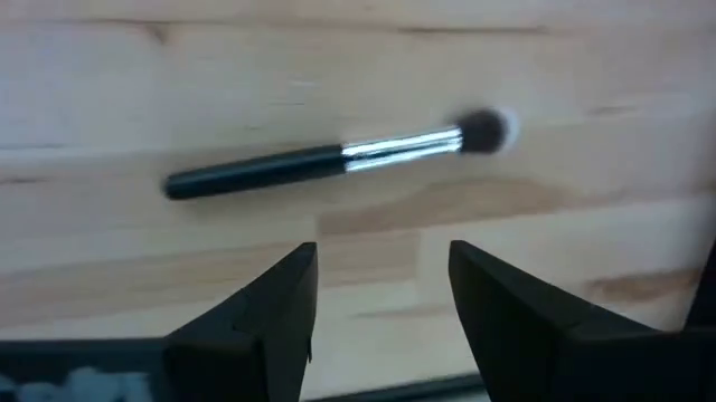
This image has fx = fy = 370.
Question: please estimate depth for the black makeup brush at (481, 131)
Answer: roughly 6.2 inches

